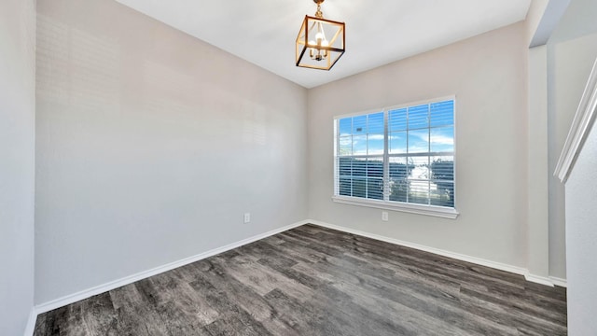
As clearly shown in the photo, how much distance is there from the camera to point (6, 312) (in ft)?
3.47

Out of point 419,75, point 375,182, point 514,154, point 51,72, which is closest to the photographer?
point 51,72

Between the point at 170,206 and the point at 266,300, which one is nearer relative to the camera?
the point at 266,300

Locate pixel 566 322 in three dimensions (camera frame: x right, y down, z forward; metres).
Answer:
(1.96, 1.13, 1.54)

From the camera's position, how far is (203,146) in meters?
2.63

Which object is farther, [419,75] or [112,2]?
[419,75]

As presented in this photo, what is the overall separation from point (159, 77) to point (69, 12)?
28.6 inches

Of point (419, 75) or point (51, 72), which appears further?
point (419, 75)

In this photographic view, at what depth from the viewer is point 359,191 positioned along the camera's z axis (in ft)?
11.6

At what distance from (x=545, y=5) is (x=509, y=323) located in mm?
2408

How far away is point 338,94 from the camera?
3.73 metres

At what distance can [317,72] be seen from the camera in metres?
3.41

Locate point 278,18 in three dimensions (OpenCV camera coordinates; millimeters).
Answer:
(-206, -1537, 2168)

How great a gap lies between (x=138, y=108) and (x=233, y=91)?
3.84ft

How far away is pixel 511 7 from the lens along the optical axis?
2.01 m

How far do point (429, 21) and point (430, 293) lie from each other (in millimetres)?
2684

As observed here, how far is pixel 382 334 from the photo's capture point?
146 cm

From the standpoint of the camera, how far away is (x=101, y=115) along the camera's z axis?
1.91 meters

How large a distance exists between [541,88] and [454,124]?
744mm

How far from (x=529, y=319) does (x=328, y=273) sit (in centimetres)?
156

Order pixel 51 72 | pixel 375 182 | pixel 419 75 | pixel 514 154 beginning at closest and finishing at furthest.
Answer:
1. pixel 51 72
2. pixel 514 154
3. pixel 419 75
4. pixel 375 182

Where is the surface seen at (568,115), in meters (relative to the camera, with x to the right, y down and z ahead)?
(2.53, -0.49, 1.98)

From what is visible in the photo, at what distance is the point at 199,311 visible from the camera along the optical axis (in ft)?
5.57
